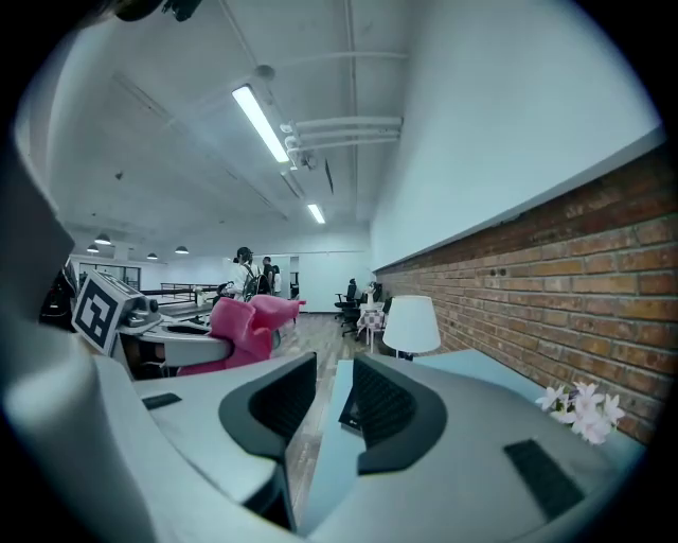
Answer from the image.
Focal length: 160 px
**Question:** depth check: pixel <427, 212> vs pixel <220, 272>, which is farther
**Answer:** Pixel <220, 272>.

**Question:** From this vantage point, how far off is pixel <248, 221>? Give it in m.
**Answer:** 4.80 meters.

**Question:** From this vantage point, how far off is pixel <381, 147>? Give it in m.
**Answer:** 1.98 meters.

**Question:** What's the distance to pixel <405, 252> from the camera position? Give it in m.
**Answer:** 1.68 meters.

